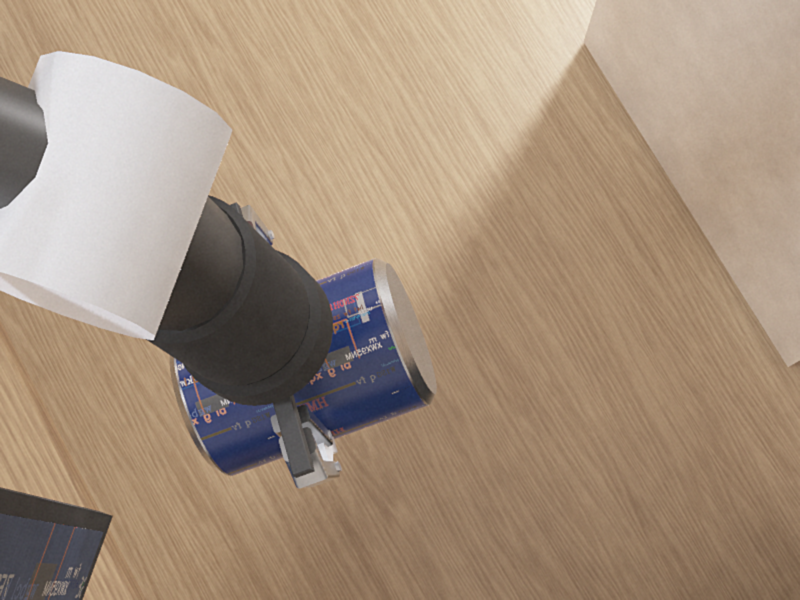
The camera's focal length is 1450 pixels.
(1) For this image, determine the depth of the surface at 85,261. (in centimetres) Round it. Format: JSON
Solution: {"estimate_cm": 44}
(2) What's the range from the camera to the surface at 225,107? (in centimetres) Round it. Format: JSON
Solution: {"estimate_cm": 175}
(3) Less than 80 centimetres between the lens and the surface at 118,209? Format: JSON
Solution: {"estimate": true}
(4) Is the separation between the surface at 617,164 and the camera under 410 centimetres? Format: JSON
Solution: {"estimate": true}
